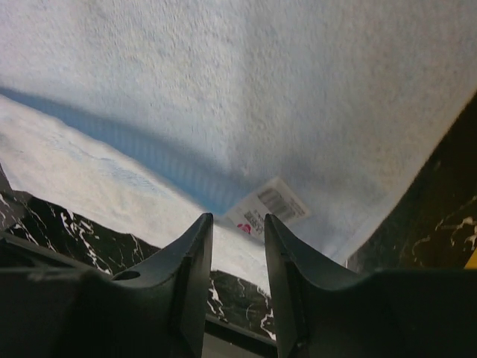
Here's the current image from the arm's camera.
What is the lateral distance, with direction, from the gripper tips to the towel at (261,89) in mm? Use signs: + is right.
12
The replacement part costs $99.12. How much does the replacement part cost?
The replacement part costs $99.12.
With 90 mm more along my pointing direction, would I still be short of the towel at (261,89)? Answer yes or no.
No
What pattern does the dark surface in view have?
It has light, irregular veins running through it, like marble.
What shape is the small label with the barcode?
Roughly rectangular
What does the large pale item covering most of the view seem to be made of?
It seems to be made of soft fabric.
